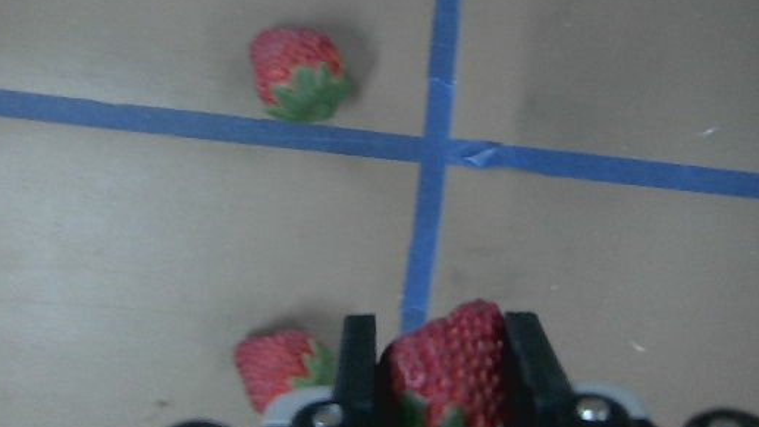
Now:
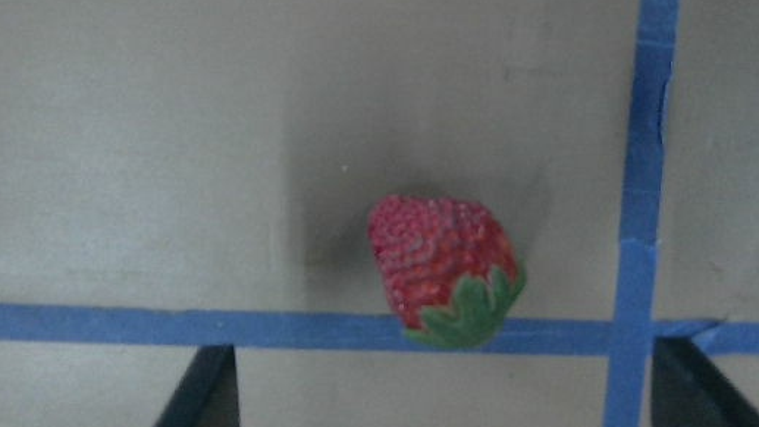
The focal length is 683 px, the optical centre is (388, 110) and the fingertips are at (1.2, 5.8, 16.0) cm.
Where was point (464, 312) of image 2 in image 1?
[299, 86]
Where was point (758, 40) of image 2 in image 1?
out of view
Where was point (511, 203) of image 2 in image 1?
[352, 48]
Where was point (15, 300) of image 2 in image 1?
[7, 87]
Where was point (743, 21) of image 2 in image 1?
out of view
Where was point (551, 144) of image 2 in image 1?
[381, 8]
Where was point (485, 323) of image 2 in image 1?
[313, 98]
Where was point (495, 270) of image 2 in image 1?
[322, 64]
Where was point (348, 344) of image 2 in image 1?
[237, 137]
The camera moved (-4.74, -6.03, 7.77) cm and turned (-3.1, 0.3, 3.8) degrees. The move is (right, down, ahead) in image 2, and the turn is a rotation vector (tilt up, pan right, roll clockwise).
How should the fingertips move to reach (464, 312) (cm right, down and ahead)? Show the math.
In image 1: (299, 86)
Lens distortion: small
Corrected for the turn = (299, 86) rotated by (3.1, -0.3, -3.8) degrees = (292, 55)
Disparity in y = 55 - 312 = -257 px
Pixels from centre = 55 - 110 = -55 px
Depth = (focal length · move down - pixels from centre · move ahead) / disparity = (683 · (-6.03) - (-55) · 7.77) / (-257) = (-4118.49 - (-427.35)) / (-257) = -3691.14 / (-257) = 14.4 cm
Right of the camera = (x - centre x) · depth / focal length = (464 - 388) · 14.4 / 683 = 1.6 cm
Down from the camera = (y - centre y) · depth / focal length = (312 - 110) · 14.4 / 683 = 4.3 cm
From the fingertips = (right, down, depth) - fingertips = (1.6, 4.3, 14.4) - (1.2, 5.8, 16.0) = (0.4, -1.5, -1.6) cm
If I closed now, would that point be between the fingertips? maybe
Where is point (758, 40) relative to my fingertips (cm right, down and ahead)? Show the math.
In image 1: out of view, so can't triangulate
Estimated depth ≈ 16.9 cm
Right of the camera = (x - centre x) · depth / focal length = (758 - 388) · 16.9 / 683 = 9.2 cm
Down from the camera = (y - centre y) · depth / focal length = (40 - 110) · 16.9 / 683 = -1.7 cm
From the fingertips = (right, down, depth) - fingertips = (9.2, -1.7, 16.9) - (1.2, 5.8, 16.0) = (8.0, -7.5, 0.9) cm
If I closed now, would that point be between the fingertips? no
